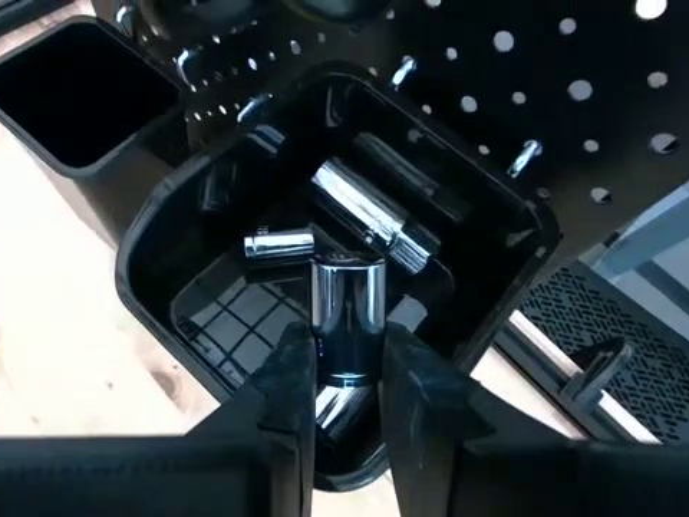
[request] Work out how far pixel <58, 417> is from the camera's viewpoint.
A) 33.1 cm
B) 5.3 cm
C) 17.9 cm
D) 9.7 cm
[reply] A)
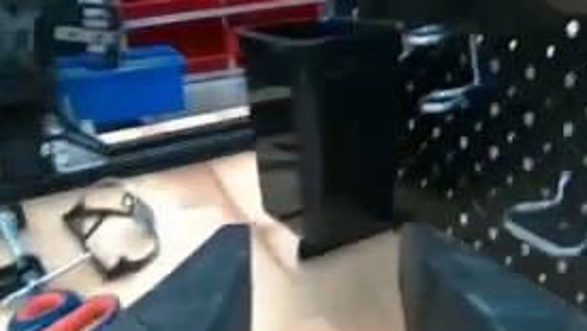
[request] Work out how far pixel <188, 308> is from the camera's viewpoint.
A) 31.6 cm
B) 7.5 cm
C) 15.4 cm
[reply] B)
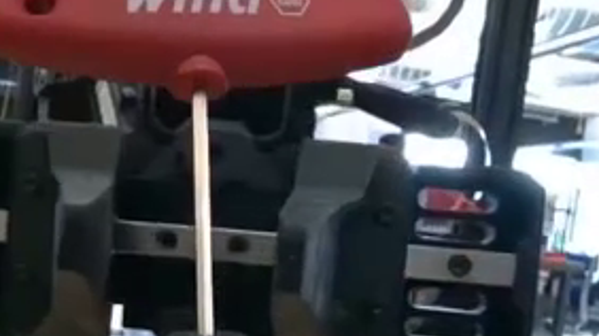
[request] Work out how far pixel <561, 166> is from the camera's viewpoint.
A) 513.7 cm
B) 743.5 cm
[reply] A)
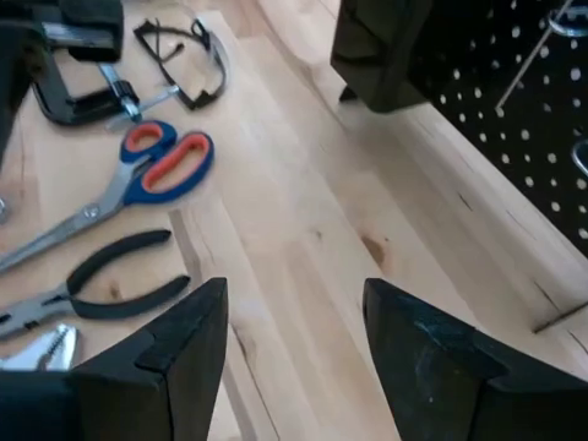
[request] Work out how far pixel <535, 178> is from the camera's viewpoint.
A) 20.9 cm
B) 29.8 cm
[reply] B)
